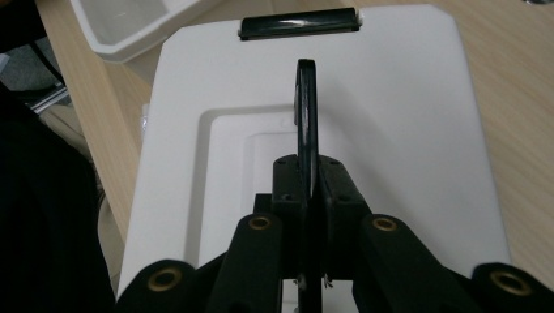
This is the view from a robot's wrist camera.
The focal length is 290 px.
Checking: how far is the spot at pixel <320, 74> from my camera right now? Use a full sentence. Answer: In camera coordinates, the spot at pixel <320, 74> has a depth of 155 mm.
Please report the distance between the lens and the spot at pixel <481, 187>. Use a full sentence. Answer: The image puts the spot at pixel <481, 187> at a depth of 106 mm.
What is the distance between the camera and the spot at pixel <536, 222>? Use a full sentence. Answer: The depth of the spot at pixel <536, 222> is 236 mm.
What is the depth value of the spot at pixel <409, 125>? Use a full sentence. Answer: The range from the camera to the spot at pixel <409, 125> is 126 mm.
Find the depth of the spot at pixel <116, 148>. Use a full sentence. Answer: The spot at pixel <116, 148> lies at roughly 340 mm from the camera.
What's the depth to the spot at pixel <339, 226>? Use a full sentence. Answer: In camera coordinates, the spot at pixel <339, 226> has a depth of 74 mm.
